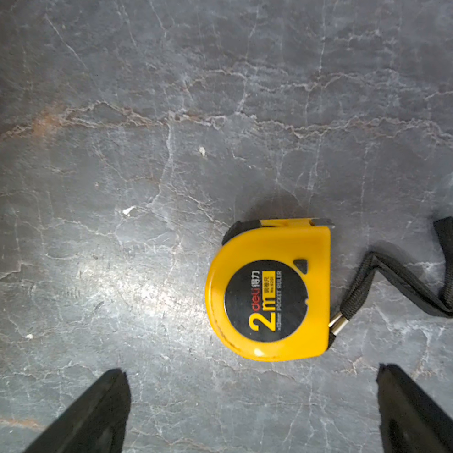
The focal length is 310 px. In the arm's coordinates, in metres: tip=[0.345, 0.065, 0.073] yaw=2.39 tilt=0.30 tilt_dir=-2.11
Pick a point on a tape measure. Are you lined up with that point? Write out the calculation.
Tape measure: at (267, 286)
Where the gripper would land: (258, 327)
Offset right in the picture ~ 0.003 m
Offset up in the picture ~ 0.018 m
Picture right, in the arm's axes = (cos(yaw), sin(yaw)) = (cos(2.39), sin(2.39)) = (-0.731, 0.683)
Picture up, in the arm's axes = (-sin(yaw), cos(yaw)) = (-0.683, -0.731)
Move = offset right * picture right + offset up * picture up = 0.003 * (-0.731, 0.683) + 0.018 * (-0.683, -0.731) = (-0.014, -0.011) m
New position = tip + move = (0.345, 0.065) + (-0.014, -0.011) = (0.331, 0.054) m
Length of the move = sqrt((-0.014)**2 + (-0.011)**2) = 0.018 m
Lined up (within 0.02 m)? 0.018 < 0.02, so yes
